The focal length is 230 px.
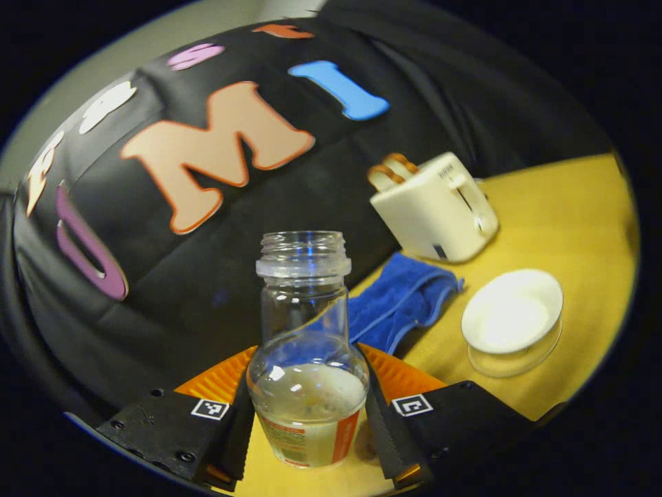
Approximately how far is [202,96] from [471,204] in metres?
0.645

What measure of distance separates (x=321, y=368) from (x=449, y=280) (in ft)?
0.795

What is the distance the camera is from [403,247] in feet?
1.591

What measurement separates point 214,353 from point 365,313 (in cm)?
42.4

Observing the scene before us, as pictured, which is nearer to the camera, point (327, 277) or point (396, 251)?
point (327, 277)

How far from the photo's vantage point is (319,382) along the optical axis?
79 mm

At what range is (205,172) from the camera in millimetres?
379

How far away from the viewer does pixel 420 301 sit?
251mm

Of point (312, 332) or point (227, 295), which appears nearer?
point (312, 332)

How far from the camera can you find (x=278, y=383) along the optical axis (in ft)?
0.257

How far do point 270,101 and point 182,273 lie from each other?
0.512 meters

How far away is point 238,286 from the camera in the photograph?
1.468 feet

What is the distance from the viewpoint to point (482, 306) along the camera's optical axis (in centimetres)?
15.2

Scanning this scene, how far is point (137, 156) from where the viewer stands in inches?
12.55

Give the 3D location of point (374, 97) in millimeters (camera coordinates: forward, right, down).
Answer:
(487, 141, -489)

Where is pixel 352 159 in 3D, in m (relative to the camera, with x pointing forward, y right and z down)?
(0.468, 0.052, -0.230)

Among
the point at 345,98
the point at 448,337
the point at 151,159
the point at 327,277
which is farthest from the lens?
the point at 345,98
